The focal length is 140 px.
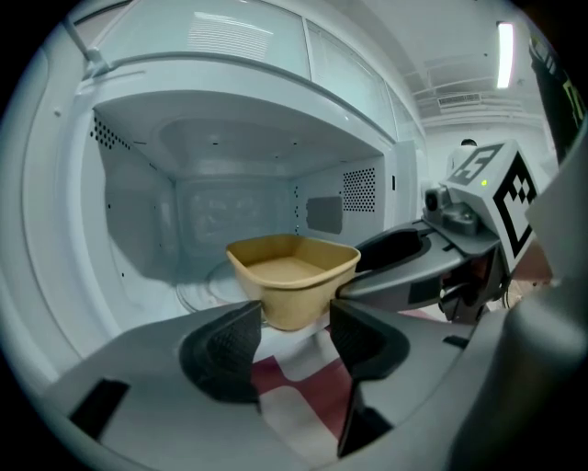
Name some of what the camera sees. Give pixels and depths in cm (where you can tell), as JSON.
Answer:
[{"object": "container", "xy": [292, 275], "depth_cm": 14.8}, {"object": "glass turntable", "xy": [207, 285]}]

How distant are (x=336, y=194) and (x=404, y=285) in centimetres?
20.0

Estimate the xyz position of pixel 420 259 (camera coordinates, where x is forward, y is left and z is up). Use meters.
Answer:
(0.076, -0.086, -0.018)

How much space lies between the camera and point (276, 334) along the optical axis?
0.103m

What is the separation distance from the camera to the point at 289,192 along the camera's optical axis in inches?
14.78

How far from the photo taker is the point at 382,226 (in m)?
0.176

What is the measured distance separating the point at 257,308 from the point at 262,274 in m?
0.067

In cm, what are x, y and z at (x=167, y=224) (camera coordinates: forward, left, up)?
(20.8, 24.5, 2.0)

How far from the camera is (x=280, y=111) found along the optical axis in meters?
0.083

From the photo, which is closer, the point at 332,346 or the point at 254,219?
the point at 332,346

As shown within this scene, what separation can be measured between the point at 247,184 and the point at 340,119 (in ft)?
0.888

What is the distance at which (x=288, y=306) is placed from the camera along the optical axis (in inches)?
3.75

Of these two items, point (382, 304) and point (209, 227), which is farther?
point (209, 227)

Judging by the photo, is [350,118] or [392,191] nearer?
[350,118]

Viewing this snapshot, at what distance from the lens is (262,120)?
0.092m

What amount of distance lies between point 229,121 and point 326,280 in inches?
5.75

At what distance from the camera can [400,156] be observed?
0.164 m

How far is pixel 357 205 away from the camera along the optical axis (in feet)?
0.676
